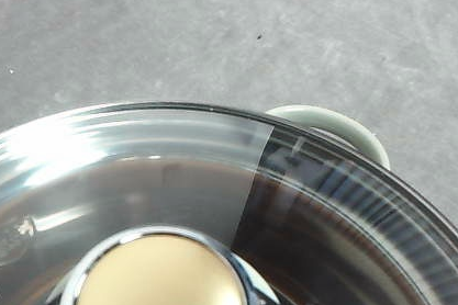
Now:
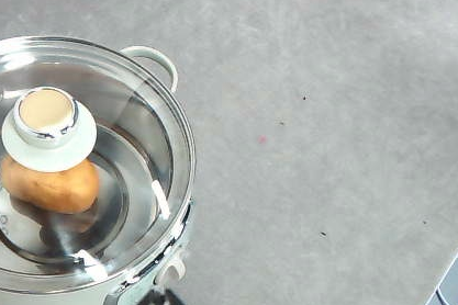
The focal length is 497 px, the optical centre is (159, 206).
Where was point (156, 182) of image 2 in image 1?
out of view
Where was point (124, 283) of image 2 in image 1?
out of view
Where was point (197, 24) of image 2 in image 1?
[323, 74]
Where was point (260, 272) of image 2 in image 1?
out of view
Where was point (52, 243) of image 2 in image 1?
out of view
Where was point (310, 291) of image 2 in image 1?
out of view
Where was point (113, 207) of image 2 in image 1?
out of view
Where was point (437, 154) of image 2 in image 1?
out of view
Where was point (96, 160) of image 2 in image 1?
out of view
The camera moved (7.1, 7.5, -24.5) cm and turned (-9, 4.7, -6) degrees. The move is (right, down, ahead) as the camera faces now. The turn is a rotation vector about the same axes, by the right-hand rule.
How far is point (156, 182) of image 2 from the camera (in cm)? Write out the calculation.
Same point in image 1: out of view, so can't triangulate
Depth by eye ≈ 48.8 cm
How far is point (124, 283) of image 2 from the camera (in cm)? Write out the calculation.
Same point in image 1: out of view, so can't triangulate
Depth by eye ≈ 38.4 cm
